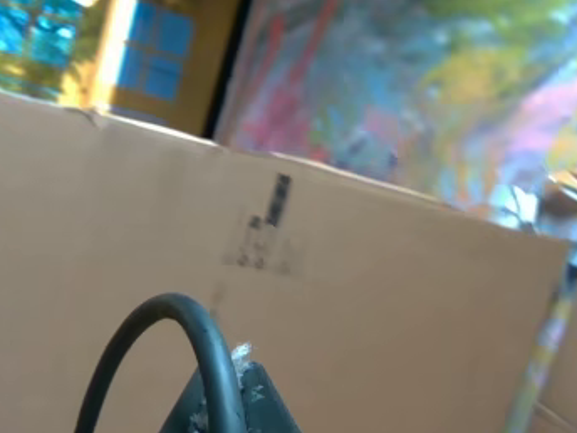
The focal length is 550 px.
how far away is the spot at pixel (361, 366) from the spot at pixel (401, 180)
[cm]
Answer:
Approximately 59.7 centimeters.
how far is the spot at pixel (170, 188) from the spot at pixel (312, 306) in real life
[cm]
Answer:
Approximately 26.0 centimeters.
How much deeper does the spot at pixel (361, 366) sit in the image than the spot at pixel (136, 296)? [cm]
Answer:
Approximately 19.7 centimeters.
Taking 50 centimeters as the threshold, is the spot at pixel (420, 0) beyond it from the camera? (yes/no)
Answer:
Yes.
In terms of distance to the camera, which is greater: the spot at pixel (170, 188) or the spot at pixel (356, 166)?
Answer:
The spot at pixel (356, 166).
